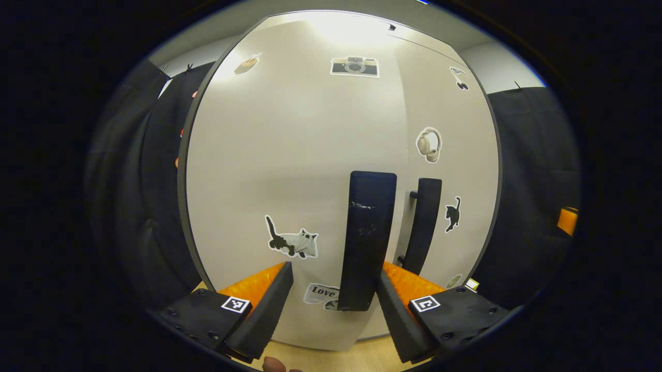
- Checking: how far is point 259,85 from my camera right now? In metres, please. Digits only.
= 0.138
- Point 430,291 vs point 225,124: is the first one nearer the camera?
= yes
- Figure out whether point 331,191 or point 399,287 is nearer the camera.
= point 399,287
